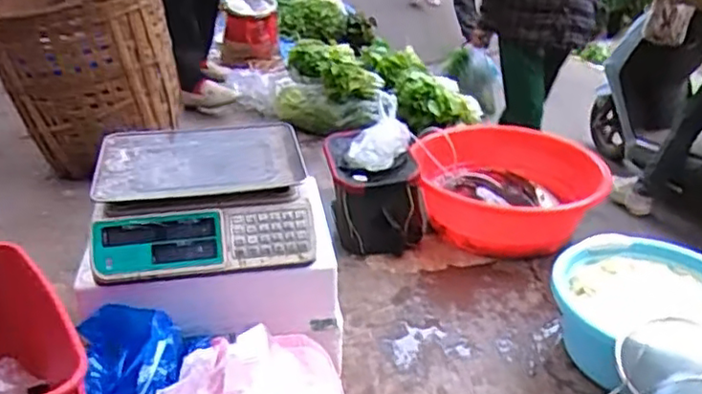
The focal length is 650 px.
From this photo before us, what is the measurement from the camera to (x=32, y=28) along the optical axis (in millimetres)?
1565

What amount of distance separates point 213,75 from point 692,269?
180.4 cm

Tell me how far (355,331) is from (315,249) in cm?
33.3

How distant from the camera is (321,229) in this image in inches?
39.53

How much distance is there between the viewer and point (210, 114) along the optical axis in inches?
84.70

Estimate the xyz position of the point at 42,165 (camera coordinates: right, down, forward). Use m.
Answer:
(-0.974, -0.098, 2.038)

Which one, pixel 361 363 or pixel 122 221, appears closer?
pixel 122 221

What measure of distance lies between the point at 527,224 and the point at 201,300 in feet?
2.543

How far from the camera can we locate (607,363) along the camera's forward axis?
1.002 m

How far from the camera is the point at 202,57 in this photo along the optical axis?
239.7cm

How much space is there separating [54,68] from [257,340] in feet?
3.750

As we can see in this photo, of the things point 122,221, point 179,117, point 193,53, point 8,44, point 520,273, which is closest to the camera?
point 122,221

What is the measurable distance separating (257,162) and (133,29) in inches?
28.08

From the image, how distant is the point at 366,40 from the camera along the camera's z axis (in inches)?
101.93

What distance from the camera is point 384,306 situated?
4.337ft

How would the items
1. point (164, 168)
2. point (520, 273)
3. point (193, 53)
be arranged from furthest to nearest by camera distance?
point (193, 53), point (520, 273), point (164, 168)

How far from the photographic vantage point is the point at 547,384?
3.712ft

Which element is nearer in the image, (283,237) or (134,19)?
(283,237)

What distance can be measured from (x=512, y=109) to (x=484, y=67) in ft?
0.697

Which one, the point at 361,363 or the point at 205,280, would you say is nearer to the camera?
the point at 205,280

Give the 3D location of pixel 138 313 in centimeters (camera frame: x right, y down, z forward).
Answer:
(-31.4, 17.2, 95.3)

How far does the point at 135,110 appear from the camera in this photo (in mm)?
1710

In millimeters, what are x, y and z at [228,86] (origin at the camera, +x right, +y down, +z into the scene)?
(-415, -373, 2182)
